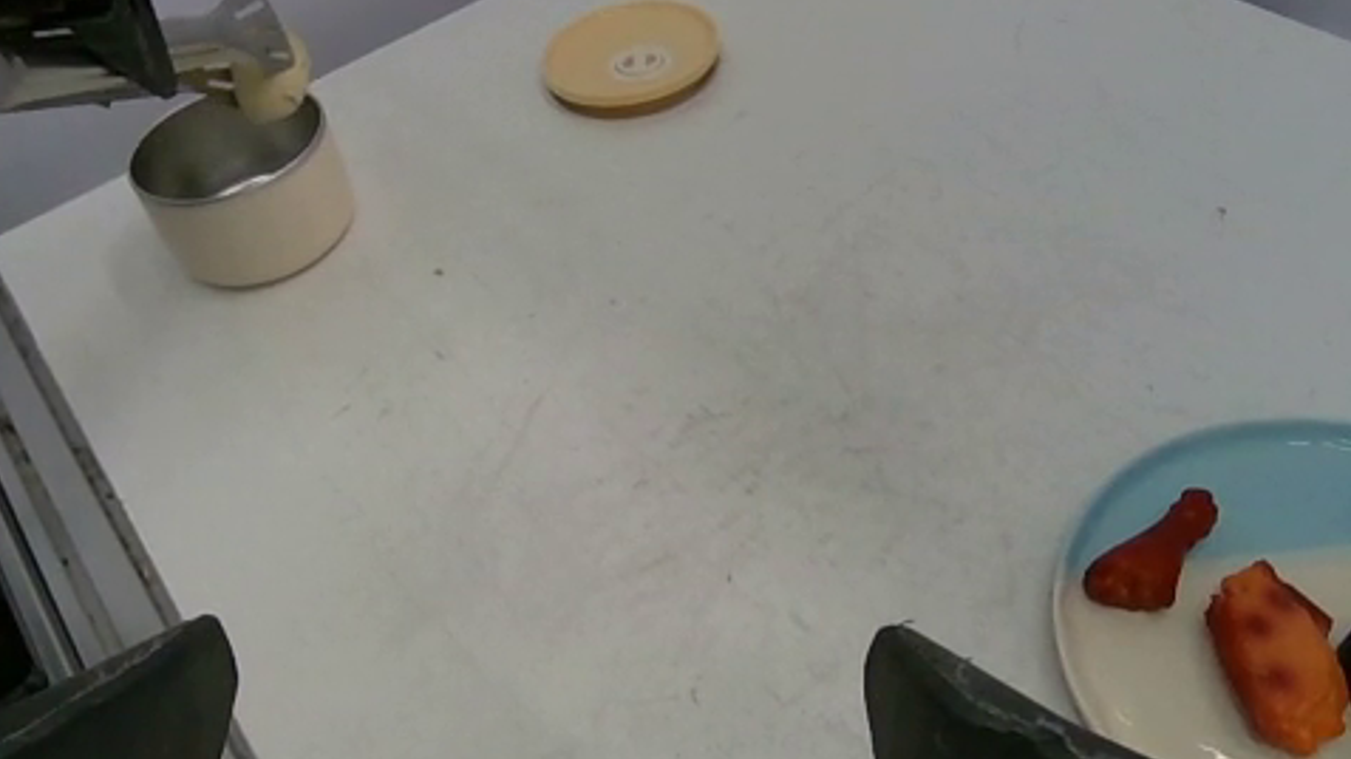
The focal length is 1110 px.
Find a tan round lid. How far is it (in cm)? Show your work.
Pixel: (627, 58)
Edge pixels: (545, 56), (717, 56)
Span in the image = 717 - 545 = 172 px
True span: about 11.4 cm
Depth = focal length * true span / span in the image = 1110 * 11.4 / 172 = 73.6 cm
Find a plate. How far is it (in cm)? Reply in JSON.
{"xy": [1292, 482], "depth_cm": 44.3}
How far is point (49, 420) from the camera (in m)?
0.62
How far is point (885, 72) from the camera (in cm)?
67.3
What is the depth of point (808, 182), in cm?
62.0
